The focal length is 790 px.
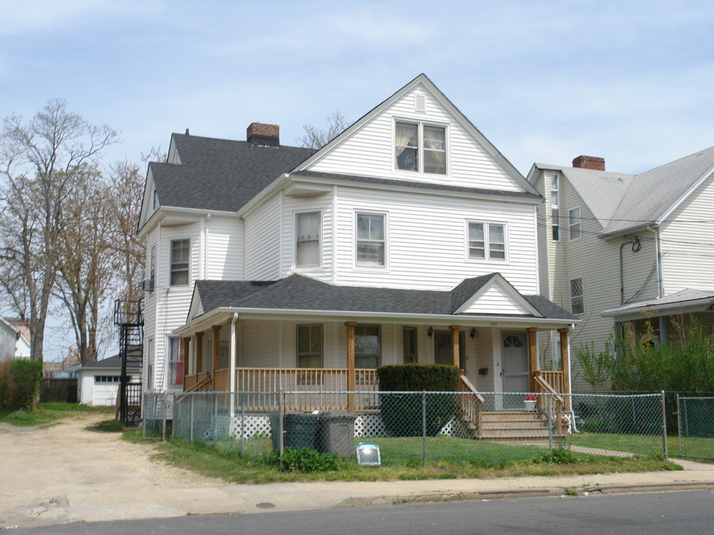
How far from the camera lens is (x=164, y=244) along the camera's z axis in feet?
82.9

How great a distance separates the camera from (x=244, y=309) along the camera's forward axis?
18.3 meters

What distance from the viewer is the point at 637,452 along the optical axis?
1564 centimetres

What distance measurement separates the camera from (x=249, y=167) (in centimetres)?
2817

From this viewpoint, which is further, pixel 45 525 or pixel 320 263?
pixel 320 263

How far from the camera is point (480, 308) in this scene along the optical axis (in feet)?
67.4

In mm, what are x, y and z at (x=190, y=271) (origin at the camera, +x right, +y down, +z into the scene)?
(-5227, 128, 24801)

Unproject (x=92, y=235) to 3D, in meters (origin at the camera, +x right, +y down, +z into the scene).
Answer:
(-14.12, -1.73, 42.39)

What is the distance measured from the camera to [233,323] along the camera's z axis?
18320 mm

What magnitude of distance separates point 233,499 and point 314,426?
2462 mm

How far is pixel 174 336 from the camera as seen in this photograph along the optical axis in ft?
81.7

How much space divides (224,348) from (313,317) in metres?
6.05

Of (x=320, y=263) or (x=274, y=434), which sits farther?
(x=320, y=263)

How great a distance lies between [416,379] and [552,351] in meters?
13.1

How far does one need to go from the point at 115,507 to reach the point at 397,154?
1434 centimetres

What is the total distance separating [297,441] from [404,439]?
15.1 ft

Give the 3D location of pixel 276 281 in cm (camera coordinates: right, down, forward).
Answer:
(-218, 39, 2139)

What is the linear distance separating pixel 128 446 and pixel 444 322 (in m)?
8.27

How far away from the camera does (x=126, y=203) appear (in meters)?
42.2

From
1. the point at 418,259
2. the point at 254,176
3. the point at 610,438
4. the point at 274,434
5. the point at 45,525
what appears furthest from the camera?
the point at 254,176

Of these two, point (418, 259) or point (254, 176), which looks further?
point (254, 176)

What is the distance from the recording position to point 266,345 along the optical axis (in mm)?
21892

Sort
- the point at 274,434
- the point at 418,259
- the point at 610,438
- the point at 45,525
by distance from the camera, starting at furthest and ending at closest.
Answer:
1. the point at 418,259
2. the point at 610,438
3. the point at 274,434
4. the point at 45,525
